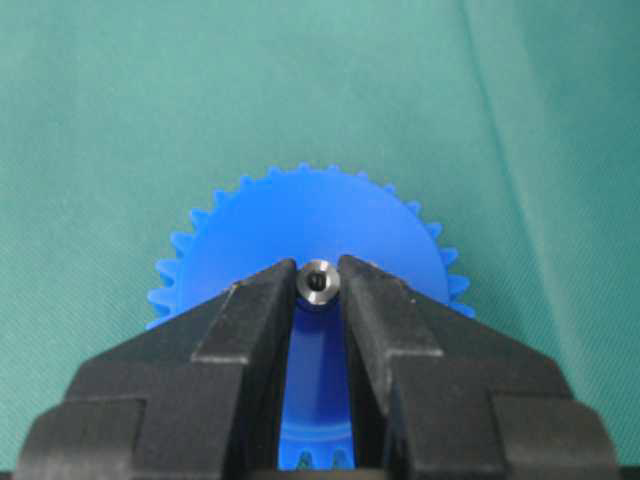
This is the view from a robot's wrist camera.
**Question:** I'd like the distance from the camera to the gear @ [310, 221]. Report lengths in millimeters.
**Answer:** 172 millimetres

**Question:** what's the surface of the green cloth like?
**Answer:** finely woven, with a crease on the right

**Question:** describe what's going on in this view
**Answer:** a dark two-fingered gripper reaches in from the bottom, with a small silver metal piece between its fingertips. beneath it is a blue toothed gear, resting on a green cloth surface.

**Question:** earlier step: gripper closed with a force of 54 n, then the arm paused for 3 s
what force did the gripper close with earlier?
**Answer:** 54 n

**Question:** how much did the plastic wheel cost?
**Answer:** can't tell from the photo

